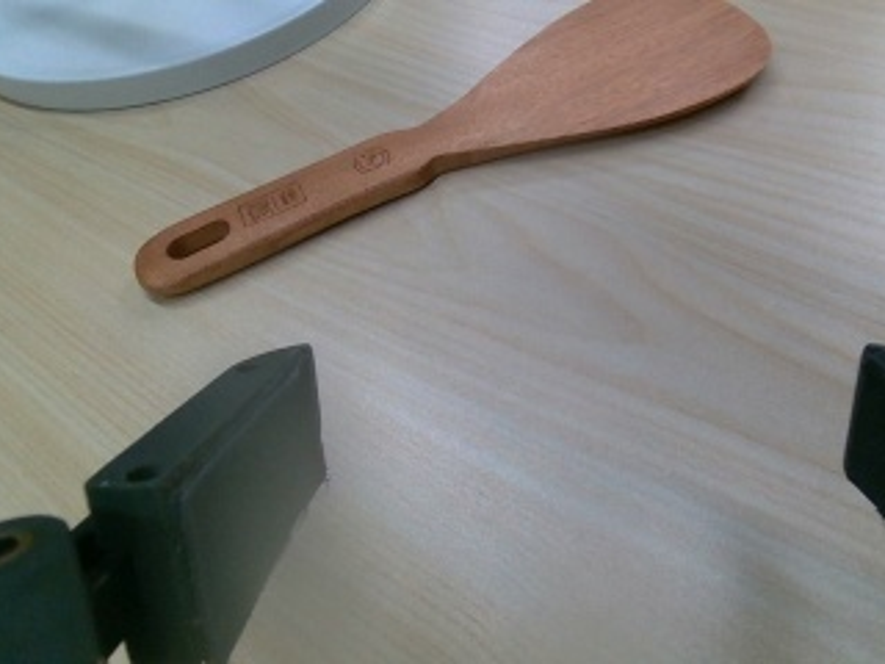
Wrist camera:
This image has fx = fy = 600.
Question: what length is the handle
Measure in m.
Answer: 0.095

